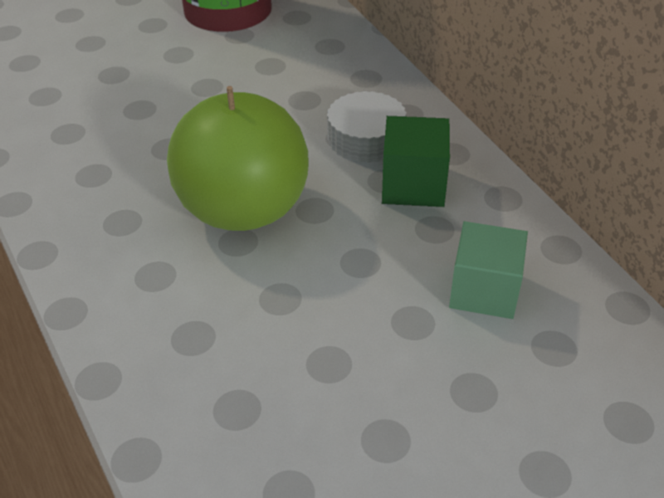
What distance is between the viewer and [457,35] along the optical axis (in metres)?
0.407

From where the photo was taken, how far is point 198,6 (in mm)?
481

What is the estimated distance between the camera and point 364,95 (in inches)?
16.29

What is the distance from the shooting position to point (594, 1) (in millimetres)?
309

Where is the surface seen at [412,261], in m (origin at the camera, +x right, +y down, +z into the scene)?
(0.035, 0.005, 0.351)

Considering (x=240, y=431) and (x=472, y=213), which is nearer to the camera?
(x=240, y=431)

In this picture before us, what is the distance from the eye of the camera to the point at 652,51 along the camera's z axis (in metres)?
0.290

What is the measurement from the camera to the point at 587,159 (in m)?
0.344

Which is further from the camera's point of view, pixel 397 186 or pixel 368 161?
pixel 368 161

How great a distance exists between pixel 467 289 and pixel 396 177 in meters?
0.070

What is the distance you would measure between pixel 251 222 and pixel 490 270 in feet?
0.335

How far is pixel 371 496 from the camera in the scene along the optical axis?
27.4 cm

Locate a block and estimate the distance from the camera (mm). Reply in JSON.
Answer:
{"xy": [488, 270], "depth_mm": 311}

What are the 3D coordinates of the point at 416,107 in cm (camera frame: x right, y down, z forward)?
(4.5, -7.5, 43.1)

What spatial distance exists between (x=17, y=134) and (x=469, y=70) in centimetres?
23.4

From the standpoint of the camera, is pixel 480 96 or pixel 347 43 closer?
pixel 480 96

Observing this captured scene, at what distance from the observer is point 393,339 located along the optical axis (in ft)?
1.054

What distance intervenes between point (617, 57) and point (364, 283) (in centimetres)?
13.3
